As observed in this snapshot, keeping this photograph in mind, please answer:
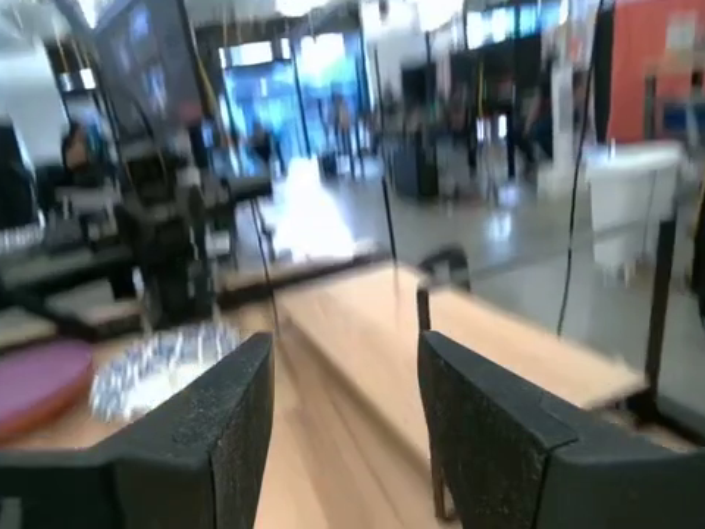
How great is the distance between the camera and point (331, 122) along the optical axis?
4.578 m

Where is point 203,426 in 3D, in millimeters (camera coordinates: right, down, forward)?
(-20, 22, 62)

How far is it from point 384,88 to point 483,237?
6.071 ft

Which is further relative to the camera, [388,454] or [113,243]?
[113,243]

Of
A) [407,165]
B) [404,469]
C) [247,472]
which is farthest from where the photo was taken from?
[407,165]

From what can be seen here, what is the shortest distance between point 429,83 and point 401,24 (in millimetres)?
576

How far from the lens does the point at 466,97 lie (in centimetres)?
431.5

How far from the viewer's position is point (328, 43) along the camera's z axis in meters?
4.367

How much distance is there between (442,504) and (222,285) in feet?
1.948

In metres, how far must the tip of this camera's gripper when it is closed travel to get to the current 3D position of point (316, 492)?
0.313

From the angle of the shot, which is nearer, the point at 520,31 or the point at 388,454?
the point at 388,454

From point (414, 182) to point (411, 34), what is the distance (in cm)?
132.7

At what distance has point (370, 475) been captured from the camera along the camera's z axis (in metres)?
0.389

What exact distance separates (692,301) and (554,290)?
1.984 ft

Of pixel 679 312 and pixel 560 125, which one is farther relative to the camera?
pixel 560 125

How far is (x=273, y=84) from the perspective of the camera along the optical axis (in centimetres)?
436.1

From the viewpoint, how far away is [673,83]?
340.7 cm

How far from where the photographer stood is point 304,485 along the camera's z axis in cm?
38.6

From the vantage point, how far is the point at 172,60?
3.590ft

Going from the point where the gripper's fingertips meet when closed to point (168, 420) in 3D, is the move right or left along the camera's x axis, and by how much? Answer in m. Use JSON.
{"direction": "left", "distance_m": 0.025}

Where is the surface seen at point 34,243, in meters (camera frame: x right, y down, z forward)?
(-0.756, -0.051, 1.064)

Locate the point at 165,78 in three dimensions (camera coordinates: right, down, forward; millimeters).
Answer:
(-463, -458, 1139)

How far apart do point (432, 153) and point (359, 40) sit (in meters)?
1.230

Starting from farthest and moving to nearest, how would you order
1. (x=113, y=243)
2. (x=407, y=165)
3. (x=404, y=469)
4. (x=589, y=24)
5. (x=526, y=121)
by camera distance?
(x=407, y=165)
(x=526, y=121)
(x=589, y=24)
(x=113, y=243)
(x=404, y=469)

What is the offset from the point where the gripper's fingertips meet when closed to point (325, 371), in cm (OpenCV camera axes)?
(-3.3, 10.3, 43.9)

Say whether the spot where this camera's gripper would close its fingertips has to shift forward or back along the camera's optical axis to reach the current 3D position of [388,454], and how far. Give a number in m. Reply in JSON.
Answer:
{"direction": "forward", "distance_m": 0.300}

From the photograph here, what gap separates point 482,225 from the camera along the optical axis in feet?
12.996
